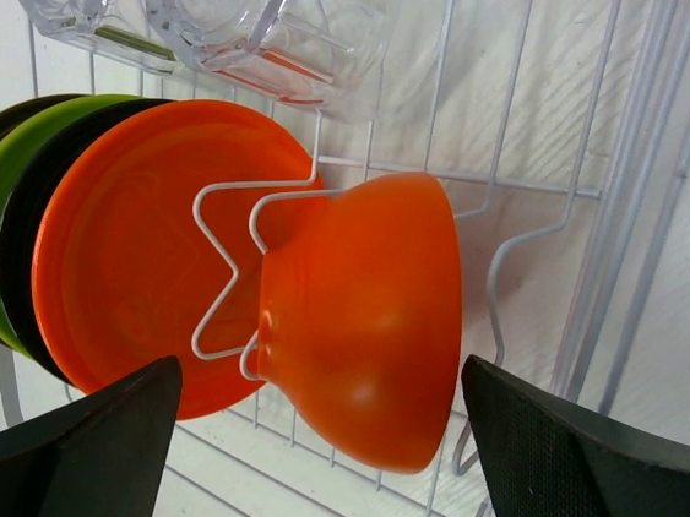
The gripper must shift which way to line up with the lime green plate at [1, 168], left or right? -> It's left for the lime green plate at [1, 168].
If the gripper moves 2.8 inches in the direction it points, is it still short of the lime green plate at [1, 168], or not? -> Yep
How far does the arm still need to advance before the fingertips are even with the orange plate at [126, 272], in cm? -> Around 6 centimetres forward.
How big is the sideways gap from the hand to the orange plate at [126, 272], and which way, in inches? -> Maybe 3 inches to the left.
